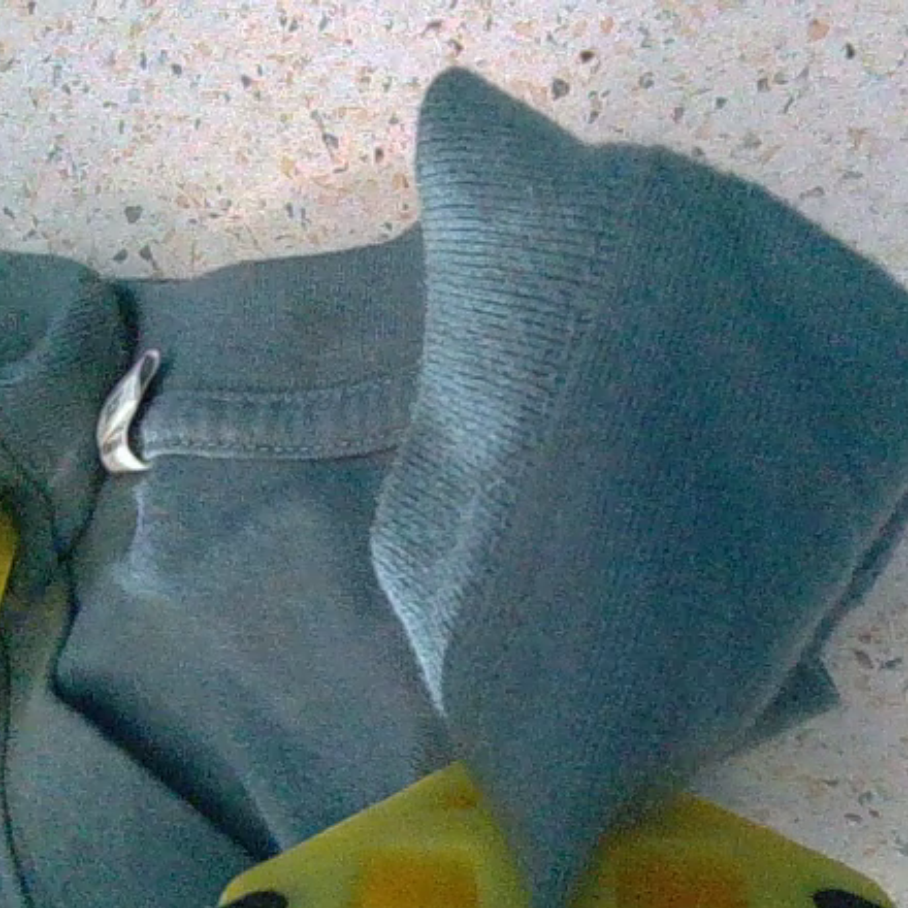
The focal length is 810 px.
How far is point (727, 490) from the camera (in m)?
0.08
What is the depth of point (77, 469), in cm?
15.7
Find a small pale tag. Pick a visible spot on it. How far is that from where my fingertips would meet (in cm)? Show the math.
Where the fingertips would meet: at (547, 803), depth ≈ 9.3 cm
Small pale tag: at (124, 409), depth ≈ 15.0 cm
Ahead = object depth - fingertip depth = 15.0 - 9.3 = 5.7 cm
Right of the fingertips ≈ -7.8 cm
Down from the fingertips ≈ -5.2 cm
Straight-line distance = sqrt(ahead^2 + right^2 + down^2) = sqrt(5.7^2 + (-7.8)^2 + (-5.2)^2) = 11.0 cm
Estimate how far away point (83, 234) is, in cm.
16.8
